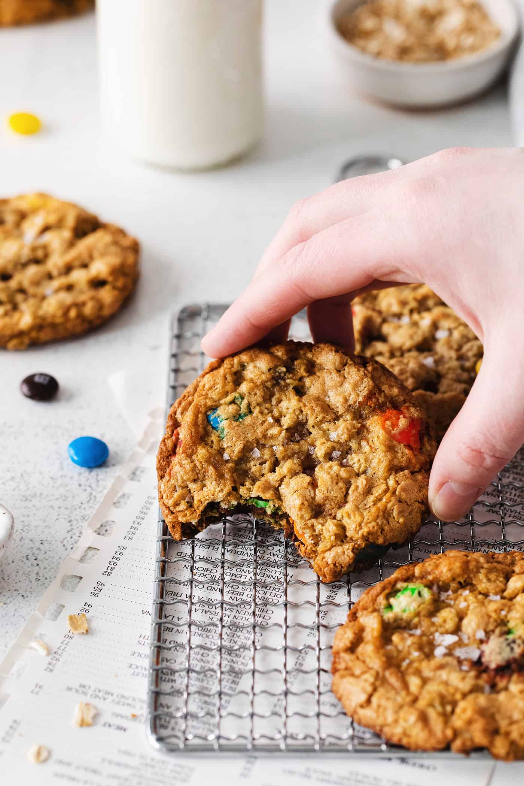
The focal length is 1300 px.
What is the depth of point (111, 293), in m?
0.525
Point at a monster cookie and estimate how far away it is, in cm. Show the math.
Position in the image: (298, 452)
Endpoints: (167, 431), (428, 473)
Size in pixels = √((428 − 167)² + (473 − 431)²) = 264 px
Actual size ≈ 8.6 cm
Depth = focal length × actual size / size in pixels = 1300 × 8.6 / 264 = 42.3 cm
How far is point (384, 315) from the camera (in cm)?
49.7
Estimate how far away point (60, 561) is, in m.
0.437
